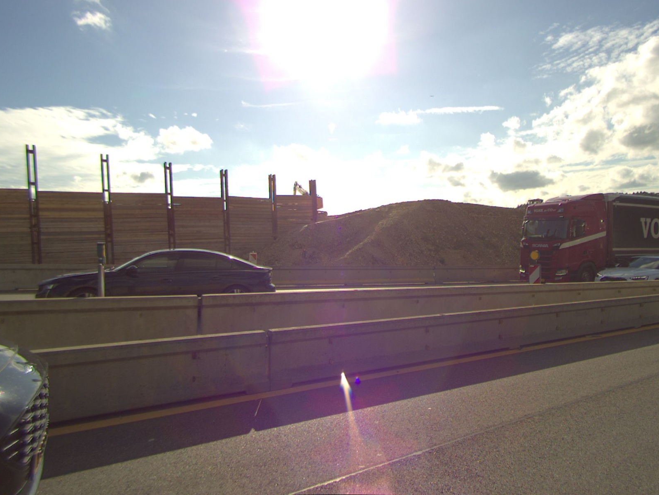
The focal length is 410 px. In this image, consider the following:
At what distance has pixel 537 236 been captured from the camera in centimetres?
1863

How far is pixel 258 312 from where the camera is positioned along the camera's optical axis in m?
6.11

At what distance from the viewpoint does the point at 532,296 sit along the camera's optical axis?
884cm

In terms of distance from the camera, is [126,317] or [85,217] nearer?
[126,317]

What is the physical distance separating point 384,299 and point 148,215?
1929cm

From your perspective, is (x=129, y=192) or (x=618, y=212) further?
(x=129, y=192)

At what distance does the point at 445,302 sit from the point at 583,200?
13434 millimetres

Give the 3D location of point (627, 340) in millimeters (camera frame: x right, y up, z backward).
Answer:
(5124, -1543, -6829)

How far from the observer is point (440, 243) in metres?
25.3

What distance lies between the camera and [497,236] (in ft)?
95.6

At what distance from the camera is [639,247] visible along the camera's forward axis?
18.7m

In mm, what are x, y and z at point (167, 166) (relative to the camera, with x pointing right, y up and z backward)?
(-9134, 4427, -23247)

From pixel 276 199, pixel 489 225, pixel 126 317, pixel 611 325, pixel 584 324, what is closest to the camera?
pixel 126 317

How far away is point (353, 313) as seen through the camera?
22.4ft

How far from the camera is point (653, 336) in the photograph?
744 cm

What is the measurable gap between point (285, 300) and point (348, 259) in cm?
1479

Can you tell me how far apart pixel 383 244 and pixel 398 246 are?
1.17 meters

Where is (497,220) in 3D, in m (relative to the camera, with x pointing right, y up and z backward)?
(13.33, 2.05, -31.82)

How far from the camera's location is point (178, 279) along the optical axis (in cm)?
839

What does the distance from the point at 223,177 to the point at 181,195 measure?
268cm

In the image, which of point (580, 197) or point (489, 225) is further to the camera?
point (489, 225)

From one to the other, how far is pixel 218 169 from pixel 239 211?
2.68 metres

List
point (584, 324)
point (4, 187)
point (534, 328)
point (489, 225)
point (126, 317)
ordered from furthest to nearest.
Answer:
point (489, 225) → point (4, 187) → point (584, 324) → point (534, 328) → point (126, 317)
